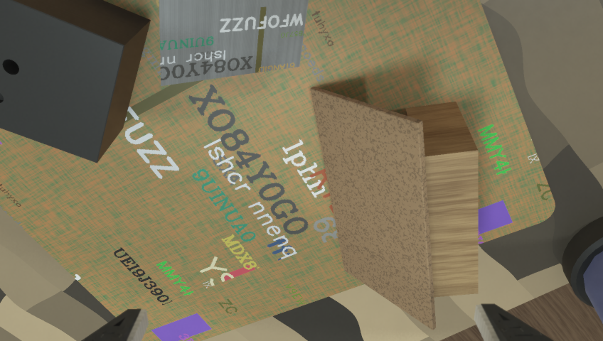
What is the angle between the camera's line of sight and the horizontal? ~57°
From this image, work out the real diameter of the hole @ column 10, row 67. ~9 mm
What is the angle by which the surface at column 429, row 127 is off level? ~90°
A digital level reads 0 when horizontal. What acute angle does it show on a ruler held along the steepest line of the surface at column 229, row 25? ~38°
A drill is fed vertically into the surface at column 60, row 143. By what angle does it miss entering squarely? ~0°
